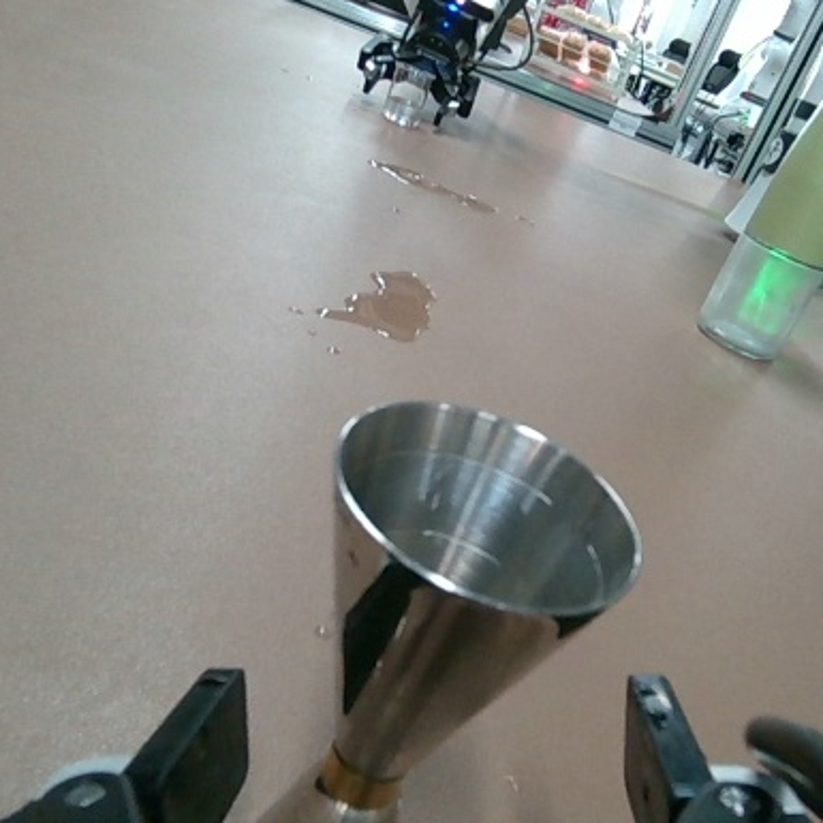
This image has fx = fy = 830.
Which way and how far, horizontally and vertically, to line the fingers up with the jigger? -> Translate 10 mm right and 42 mm up.
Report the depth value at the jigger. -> Approximately 142 mm.
